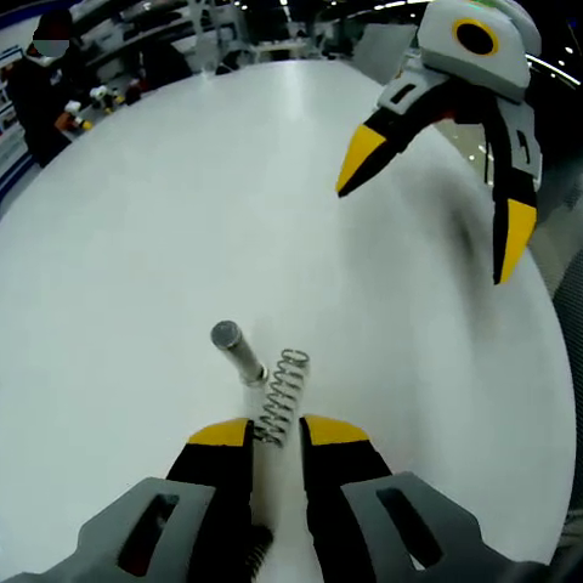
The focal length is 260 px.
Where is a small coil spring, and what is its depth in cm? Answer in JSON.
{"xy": [273, 422], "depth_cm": 12.8}
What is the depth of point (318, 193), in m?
0.223
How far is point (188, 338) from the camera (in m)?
0.161
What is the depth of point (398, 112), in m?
0.114
